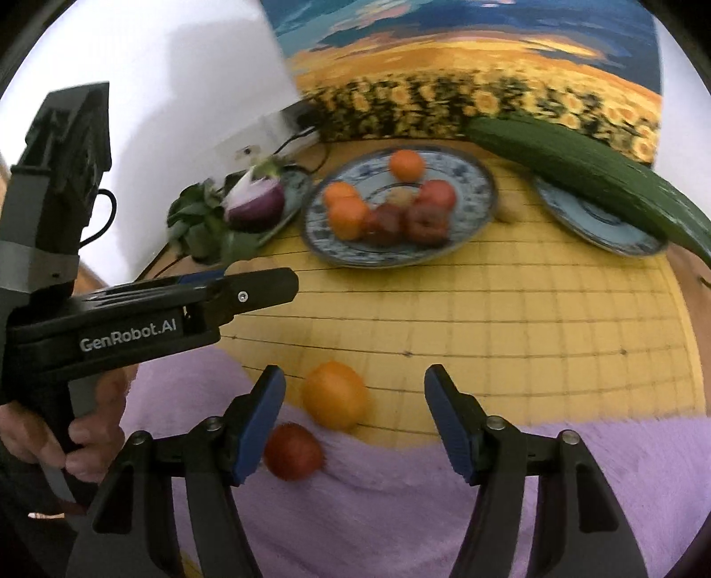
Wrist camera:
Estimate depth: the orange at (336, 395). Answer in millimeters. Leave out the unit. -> 126
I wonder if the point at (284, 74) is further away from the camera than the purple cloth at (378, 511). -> Yep
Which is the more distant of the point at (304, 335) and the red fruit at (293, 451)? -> point at (304, 335)
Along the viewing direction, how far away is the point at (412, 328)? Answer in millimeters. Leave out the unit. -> 165
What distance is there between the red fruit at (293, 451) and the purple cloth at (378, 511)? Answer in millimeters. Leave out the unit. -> 51
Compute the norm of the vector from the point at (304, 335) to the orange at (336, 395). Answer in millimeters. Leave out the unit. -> 72
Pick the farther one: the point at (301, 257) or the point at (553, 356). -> point at (301, 257)
